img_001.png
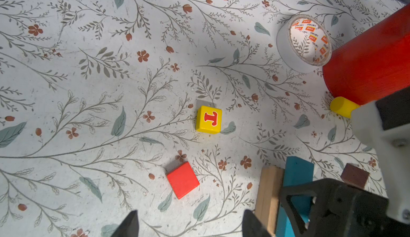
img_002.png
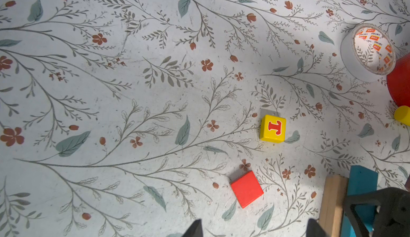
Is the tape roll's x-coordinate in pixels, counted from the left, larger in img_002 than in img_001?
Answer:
Yes.
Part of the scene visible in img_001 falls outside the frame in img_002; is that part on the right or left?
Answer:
Right.
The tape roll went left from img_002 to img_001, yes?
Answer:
Yes.
